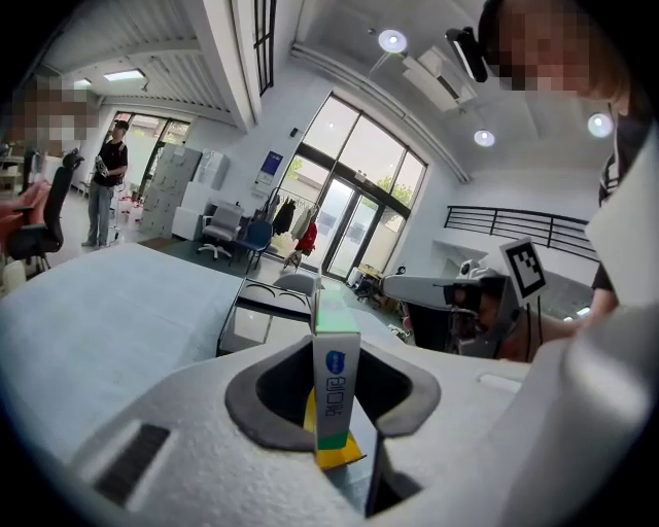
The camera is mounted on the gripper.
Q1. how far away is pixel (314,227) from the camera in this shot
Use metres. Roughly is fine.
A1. 3.16

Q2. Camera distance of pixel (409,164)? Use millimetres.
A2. 3886

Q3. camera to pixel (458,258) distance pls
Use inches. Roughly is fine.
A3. 196

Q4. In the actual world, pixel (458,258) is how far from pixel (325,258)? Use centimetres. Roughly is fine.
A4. 519

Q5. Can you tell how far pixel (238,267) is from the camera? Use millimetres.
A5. 2263

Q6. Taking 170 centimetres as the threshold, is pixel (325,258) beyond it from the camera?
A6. yes

